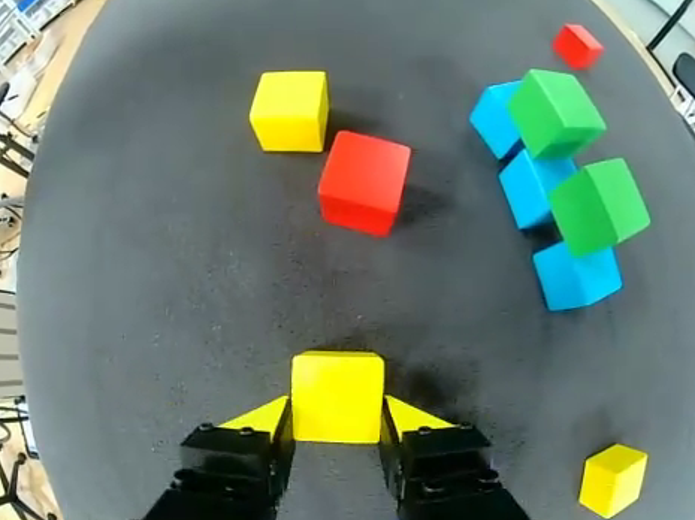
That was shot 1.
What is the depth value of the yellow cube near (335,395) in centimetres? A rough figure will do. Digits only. 9
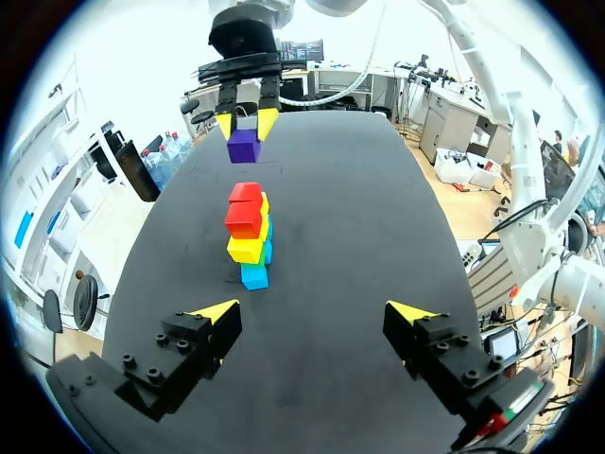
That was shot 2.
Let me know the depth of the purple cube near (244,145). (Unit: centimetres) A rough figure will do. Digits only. 19
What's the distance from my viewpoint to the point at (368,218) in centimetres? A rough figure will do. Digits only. 34
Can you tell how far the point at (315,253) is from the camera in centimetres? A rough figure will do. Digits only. 30
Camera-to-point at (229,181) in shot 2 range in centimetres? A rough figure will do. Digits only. 43
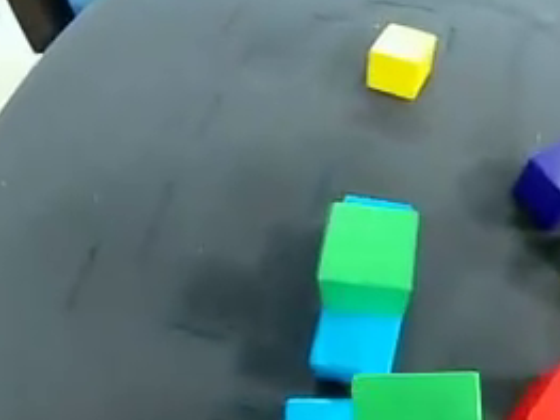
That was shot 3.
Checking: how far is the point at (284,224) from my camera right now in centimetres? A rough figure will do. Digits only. 23
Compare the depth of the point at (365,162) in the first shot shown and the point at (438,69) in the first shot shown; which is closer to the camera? point at (365,162) in the first shot shown
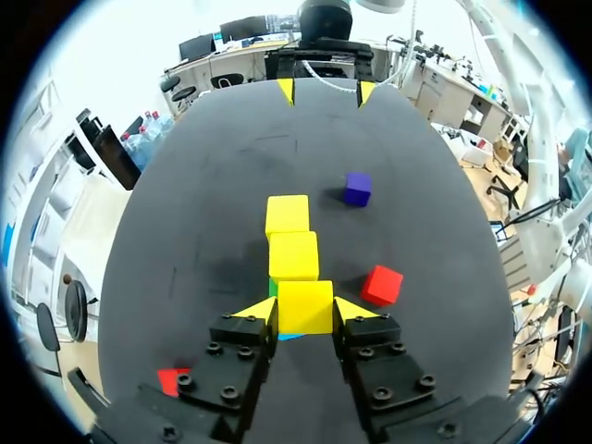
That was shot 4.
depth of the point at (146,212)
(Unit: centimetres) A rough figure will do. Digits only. 25
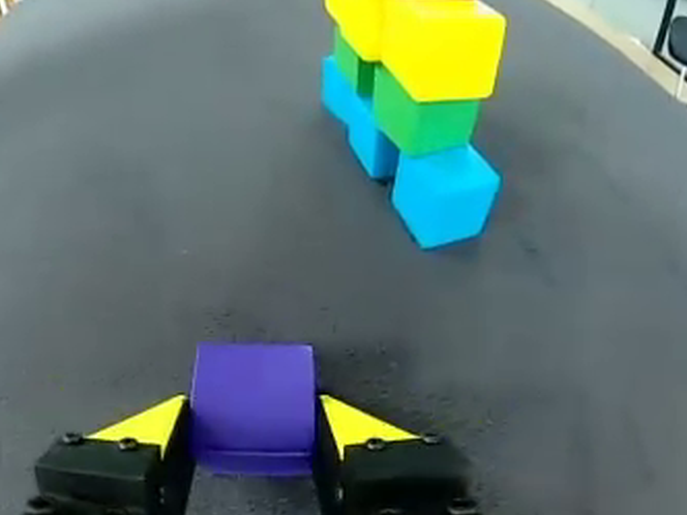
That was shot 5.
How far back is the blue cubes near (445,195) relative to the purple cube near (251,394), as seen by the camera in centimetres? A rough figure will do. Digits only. 6
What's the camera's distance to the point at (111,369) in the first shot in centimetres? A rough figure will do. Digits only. 12
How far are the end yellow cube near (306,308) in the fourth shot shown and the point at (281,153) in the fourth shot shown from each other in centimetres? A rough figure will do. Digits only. 27
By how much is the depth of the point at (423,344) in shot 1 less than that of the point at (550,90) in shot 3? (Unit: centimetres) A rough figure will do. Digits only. 12
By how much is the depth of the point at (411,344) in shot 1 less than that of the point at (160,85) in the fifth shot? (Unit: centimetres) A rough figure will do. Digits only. 11
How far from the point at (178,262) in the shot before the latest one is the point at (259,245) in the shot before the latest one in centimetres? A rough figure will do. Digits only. 11
